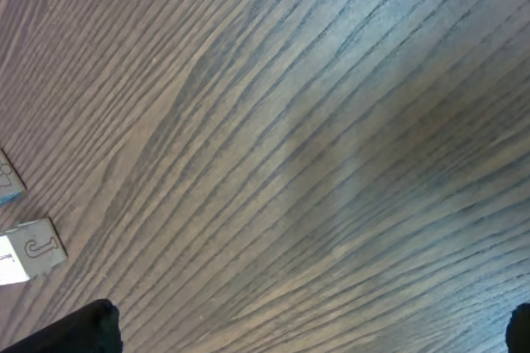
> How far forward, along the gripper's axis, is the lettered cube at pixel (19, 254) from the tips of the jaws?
12.0 cm
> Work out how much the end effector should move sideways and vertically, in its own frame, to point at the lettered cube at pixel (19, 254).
left by 18.4 cm and down by 6.6 cm
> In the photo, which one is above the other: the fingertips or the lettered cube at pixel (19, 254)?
the lettered cube at pixel (19, 254)
